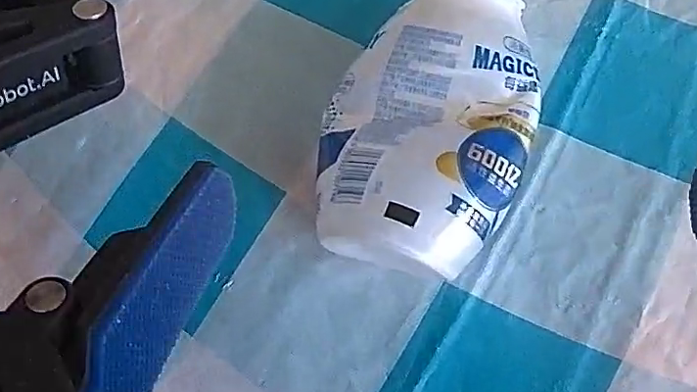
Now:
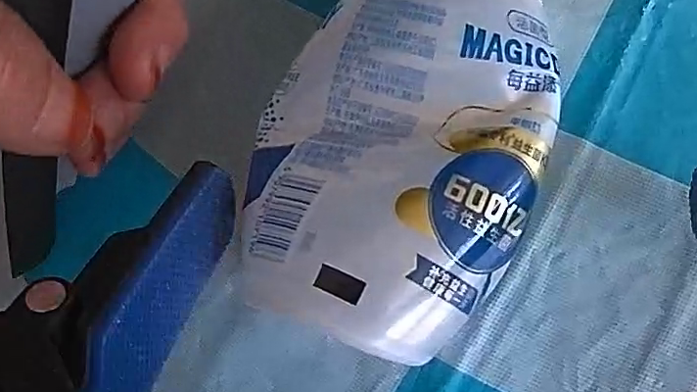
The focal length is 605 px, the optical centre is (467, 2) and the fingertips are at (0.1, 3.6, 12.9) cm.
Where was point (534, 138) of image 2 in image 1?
[525, 121]
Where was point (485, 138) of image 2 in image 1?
[492, 121]
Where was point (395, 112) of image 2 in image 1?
[428, 106]
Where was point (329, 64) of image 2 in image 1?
[377, 73]
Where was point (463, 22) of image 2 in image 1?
[474, 43]
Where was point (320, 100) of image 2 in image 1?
[371, 98]
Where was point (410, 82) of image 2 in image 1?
[438, 85]
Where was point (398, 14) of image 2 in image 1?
[429, 37]
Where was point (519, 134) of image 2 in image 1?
[514, 118]
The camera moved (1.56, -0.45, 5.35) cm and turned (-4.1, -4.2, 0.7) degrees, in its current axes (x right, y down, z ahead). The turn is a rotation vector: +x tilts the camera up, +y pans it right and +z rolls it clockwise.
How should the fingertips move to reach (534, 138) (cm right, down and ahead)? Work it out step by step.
Same point in image 1: (525, 121)
Lens distortion: small
Corrected for the turn = (525, 121) rotated by (4.1, 4.2, -0.7) degrees = (570, 77)
Disparity in y = 77 − 138 = -61 px
Pixels from centre = 77 − 2 = 75 px
Depth = (focal length × move down − pixels from centre × move ahead) / disparity = (605 × (-0.45) − 75 × 5.35) / (-61) = (-272.25 − 401.25) / (-61) = -673.5 / (-61) = 11.0 cm
Right of the camera = (x − centre x) × depth / focal length = (534 − 467) × 11.0 / 605 = 1.2 cm
Down from the camera = (y − centre y) × depth / focal length = (138 − 2) × 11.0 / 605 = 2.5 cm
From the fingertips = (right, down, depth) − fingertips = (1.2, 2.5, 11.0) − (0.1, 3.6, 12.9) = (1.1, -1.1, -1.9) cm
Between the fingers? maybe
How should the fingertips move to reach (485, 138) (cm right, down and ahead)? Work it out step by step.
Same point in image 1: (492, 121)
Lens distortion: small
Corrected for the turn = (492, 121) rotated by (4.1, 4.2, -0.7) degrees = (537, 77)
Disparity in y = 77 − 138 = -61 px
Pixels from centre = 77 − 2 = 75 px
Depth = (focal length × move down − pixels from centre × move ahead) / disparity = (605 × (-0.45) − 75 × 5.35) / (-61) = (-272.25 − 401.25) / (-61) = -673.5 / (-61) = 11.0 cm
Right of the camera = (x − centre x) × depth / focal length = (485 − 467) × 11.0 / 605 = 0.3 cm
Down from the camera = (y − centre y) × depth / focal length = (138 − 2) × 11.0 / 605 = 2.5 cm
From the fingertips = (right, down, depth) − fingertips = (0.3, 2.5, 11.0) − (0.1, 3.6, 12.9) = (0.2, -1.1, -1.9) cm
Between the fingers? maybe
